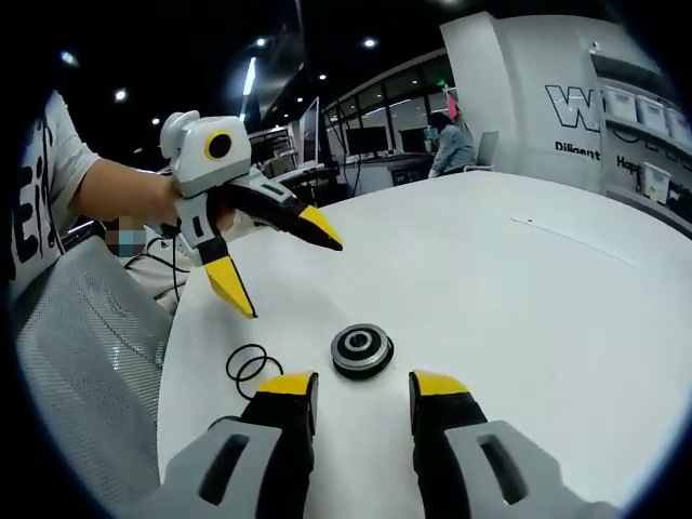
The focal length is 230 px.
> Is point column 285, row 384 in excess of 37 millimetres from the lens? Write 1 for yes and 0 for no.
1
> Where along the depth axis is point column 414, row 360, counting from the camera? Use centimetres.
15.2 centimetres
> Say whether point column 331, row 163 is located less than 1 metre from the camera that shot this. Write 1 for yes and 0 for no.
1
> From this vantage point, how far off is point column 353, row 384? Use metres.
0.144 metres
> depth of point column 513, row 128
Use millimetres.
1485 millimetres
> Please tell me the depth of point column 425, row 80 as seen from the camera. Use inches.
101.2 inches
